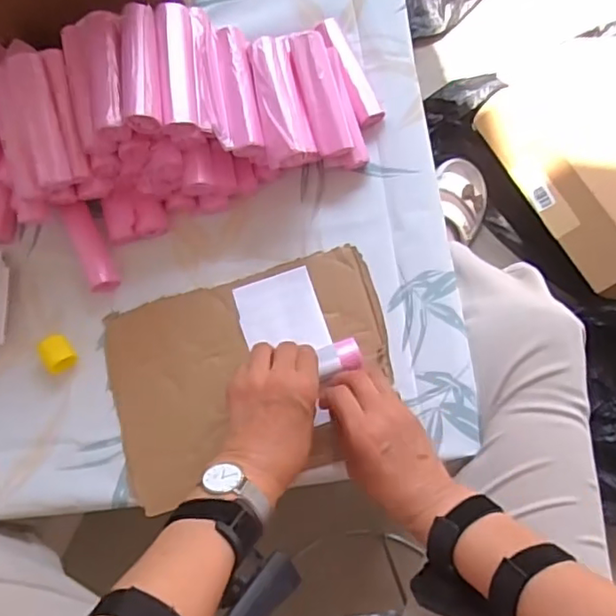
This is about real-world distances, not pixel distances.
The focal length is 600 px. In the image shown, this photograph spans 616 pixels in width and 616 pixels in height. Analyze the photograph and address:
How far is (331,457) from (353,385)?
91 millimetres

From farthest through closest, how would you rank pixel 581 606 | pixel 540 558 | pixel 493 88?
pixel 493 88 > pixel 540 558 > pixel 581 606

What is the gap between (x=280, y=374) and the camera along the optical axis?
1.646 ft

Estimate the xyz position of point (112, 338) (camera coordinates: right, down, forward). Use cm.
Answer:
(-19.7, 3.1, 59.9)

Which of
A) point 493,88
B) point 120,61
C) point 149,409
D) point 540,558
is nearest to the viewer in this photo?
point 540,558

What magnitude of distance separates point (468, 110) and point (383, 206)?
0.574 m

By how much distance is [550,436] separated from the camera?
54.0cm

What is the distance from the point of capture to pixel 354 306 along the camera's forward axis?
601 millimetres

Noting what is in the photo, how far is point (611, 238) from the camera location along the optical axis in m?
0.969

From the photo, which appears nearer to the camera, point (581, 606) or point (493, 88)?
point (581, 606)

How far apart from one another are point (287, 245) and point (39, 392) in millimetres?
286

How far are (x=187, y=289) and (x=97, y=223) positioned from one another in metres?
0.115

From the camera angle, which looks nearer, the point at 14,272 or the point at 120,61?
the point at 120,61

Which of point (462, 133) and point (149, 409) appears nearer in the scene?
point (149, 409)

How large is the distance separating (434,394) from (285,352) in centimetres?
16.1

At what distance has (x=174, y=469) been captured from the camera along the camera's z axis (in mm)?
572

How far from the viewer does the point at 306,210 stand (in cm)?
62.6

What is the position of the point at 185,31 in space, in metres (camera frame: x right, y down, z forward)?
(-0.113, -0.253, 0.546)

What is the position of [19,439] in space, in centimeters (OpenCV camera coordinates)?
(-28.0, 12.8, 57.7)

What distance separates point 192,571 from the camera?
1.263 feet

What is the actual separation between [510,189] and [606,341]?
0.343 metres

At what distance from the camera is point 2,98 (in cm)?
54.3

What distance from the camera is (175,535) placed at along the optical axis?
39.8 cm
